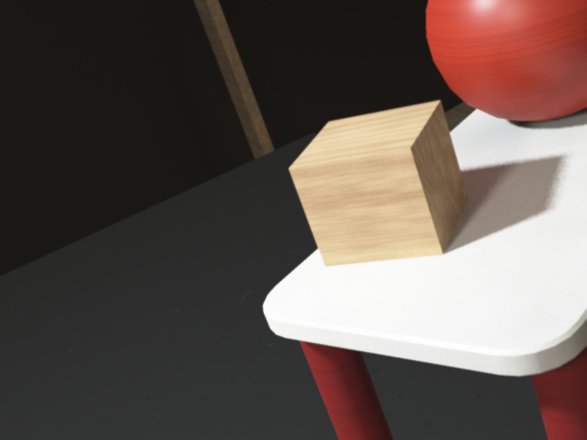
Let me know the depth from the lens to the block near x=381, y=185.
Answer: 0.26 m from the camera.
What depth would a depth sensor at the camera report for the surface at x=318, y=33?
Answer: It's about 3.28 m away.
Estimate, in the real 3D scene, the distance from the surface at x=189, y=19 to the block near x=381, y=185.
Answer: About 2.87 m, straight-line.
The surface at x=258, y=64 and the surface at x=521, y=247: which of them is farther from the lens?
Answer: The surface at x=258, y=64 lies farther out.
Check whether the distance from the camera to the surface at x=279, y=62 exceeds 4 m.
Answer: no
